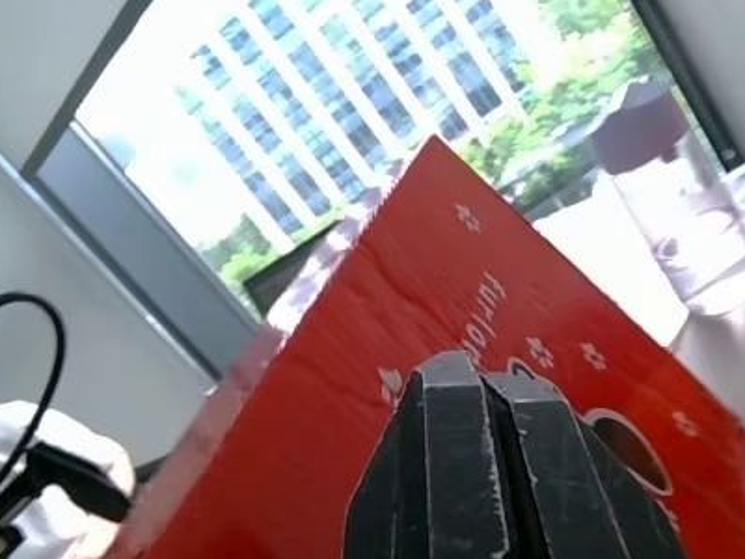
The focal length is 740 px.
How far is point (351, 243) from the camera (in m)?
0.177
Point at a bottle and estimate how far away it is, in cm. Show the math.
Pixel: (650, 153)
Endpoints: (638, 222), (718, 175)
Apparent span = √((718 - 638)² + (222 - 175)²) = 93 px
Actual span ≈ 5.5 cm
Depth = focal length × actual span / apparent span = 740 × 5.5 / 93 = 43.8 cm
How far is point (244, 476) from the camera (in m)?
0.116
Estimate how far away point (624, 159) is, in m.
0.448
